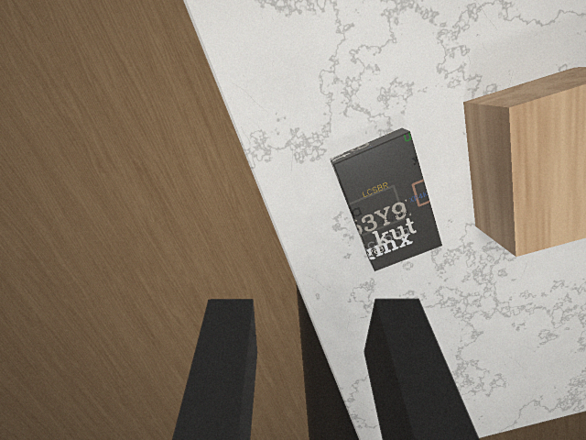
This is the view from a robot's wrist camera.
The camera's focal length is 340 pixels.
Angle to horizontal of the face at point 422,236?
0°
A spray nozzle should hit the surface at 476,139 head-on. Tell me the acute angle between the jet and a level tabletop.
0°
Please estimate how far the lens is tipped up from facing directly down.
23°
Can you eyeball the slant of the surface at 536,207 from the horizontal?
0°
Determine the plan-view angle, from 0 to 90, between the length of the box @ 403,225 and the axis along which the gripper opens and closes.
66°
